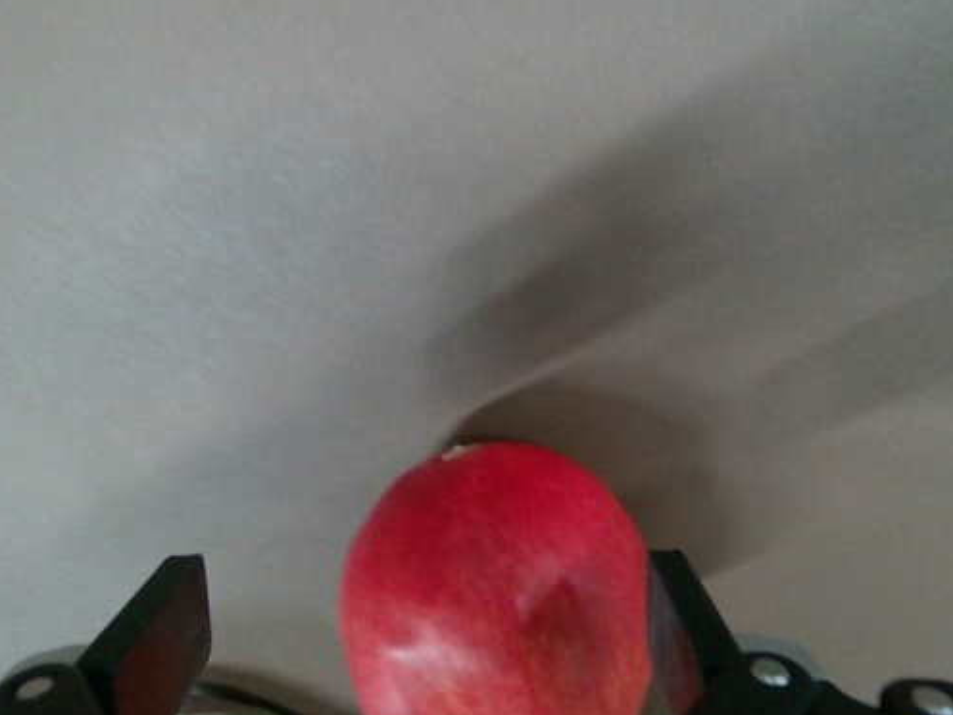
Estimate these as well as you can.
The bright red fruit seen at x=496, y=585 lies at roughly 15 centimeters from the camera.
